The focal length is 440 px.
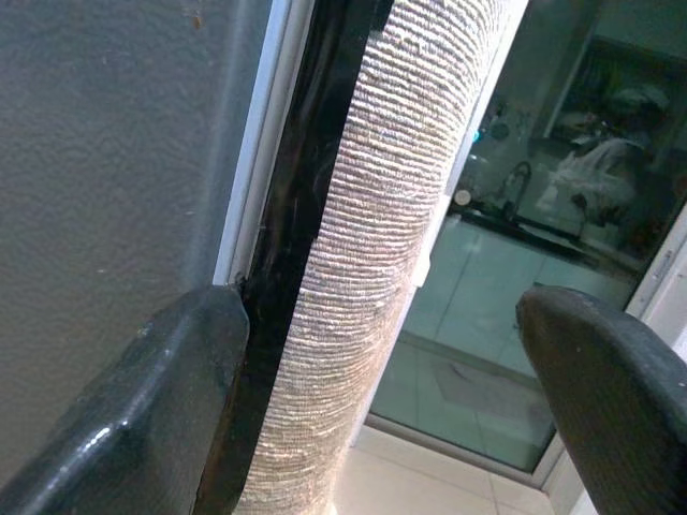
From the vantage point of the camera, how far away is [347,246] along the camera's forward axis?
0.099 metres

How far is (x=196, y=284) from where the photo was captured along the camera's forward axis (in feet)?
0.329

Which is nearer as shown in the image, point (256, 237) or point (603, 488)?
point (603, 488)

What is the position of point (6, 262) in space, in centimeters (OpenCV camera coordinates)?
(-8.1, 0.1, 10.3)

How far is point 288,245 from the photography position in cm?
9.1

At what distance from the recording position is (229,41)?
85 millimetres

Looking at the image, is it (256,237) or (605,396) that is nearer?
(605,396)

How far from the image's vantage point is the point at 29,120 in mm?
93

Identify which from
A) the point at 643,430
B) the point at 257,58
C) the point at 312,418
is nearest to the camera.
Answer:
the point at 643,430

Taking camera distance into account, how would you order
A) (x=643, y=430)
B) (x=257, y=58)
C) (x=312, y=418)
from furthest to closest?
(x=312, y=418) > (x=257, y=58) > (x=643, y=430)

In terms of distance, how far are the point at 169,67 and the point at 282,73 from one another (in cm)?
2.4

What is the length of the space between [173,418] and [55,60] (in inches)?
2.99

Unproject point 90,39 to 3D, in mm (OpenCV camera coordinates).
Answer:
(-51, -43, 86)

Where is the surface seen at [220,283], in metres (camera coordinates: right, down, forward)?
(-0.029, 0.006, 0.097)

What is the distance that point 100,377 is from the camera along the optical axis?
0.208 feet

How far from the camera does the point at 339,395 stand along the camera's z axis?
115mm

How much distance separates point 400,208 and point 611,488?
0.063 m

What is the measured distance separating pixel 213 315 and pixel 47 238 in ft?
0.163

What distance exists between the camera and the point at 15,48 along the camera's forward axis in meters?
0.089

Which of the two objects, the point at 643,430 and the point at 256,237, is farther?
the point at 256,237

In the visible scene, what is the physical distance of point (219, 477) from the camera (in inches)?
4.15

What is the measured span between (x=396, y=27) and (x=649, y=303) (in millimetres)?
1193

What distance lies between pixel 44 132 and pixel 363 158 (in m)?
0.069
